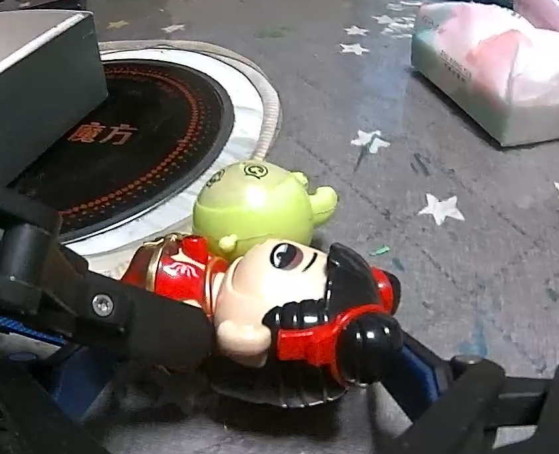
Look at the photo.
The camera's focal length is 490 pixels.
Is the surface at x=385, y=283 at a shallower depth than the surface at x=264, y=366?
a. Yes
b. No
b

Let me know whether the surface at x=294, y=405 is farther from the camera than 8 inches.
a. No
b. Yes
a

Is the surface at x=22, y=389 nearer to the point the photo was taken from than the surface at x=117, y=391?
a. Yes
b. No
a

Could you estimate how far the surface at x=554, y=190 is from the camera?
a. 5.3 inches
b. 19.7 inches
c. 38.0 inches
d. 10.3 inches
d

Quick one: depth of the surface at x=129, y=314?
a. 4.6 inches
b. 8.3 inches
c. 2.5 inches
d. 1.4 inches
a

